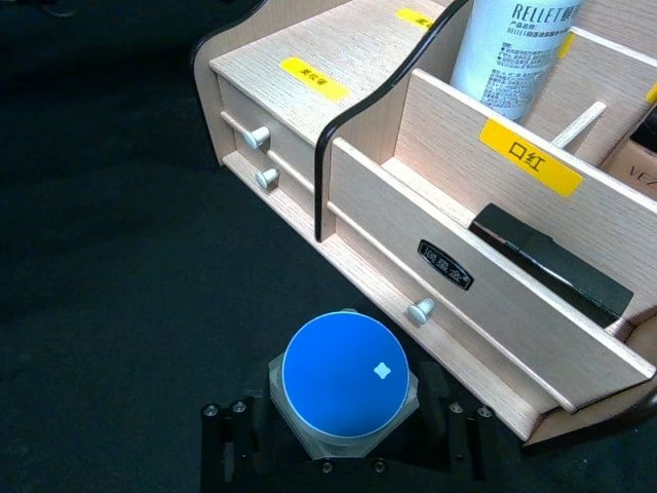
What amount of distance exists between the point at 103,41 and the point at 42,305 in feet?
1.007

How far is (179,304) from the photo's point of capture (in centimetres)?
24.5

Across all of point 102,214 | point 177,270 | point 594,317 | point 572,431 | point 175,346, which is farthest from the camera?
point 102,214

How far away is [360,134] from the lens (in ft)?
0.703

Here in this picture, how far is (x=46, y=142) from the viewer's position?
32.5cm

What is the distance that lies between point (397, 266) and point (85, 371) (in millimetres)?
181

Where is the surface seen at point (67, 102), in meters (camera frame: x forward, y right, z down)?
(0.355, -0.230, -0.128)

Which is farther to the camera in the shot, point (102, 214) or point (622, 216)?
point (102, 214)

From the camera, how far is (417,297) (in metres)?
0.230

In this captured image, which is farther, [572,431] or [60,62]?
[60,62]

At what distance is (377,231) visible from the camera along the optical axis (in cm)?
21.5

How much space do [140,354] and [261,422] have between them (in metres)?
0.127

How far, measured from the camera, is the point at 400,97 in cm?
21.7

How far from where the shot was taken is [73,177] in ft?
0.998

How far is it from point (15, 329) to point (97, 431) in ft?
0.279

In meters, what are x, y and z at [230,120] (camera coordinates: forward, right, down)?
(0.275, -0.065, -0.086)

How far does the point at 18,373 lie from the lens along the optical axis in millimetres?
219

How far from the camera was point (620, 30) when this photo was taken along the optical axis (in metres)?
0.225

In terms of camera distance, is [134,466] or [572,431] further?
[134,466]

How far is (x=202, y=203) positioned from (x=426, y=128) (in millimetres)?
163

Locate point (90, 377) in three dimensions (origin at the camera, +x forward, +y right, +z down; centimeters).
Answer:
(21.9, -12.8, 7.1)

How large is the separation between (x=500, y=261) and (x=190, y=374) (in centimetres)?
16.9

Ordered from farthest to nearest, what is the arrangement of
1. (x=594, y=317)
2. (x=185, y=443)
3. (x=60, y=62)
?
(x=60, y=62), (x=185, y=443), (x=594, y=317)
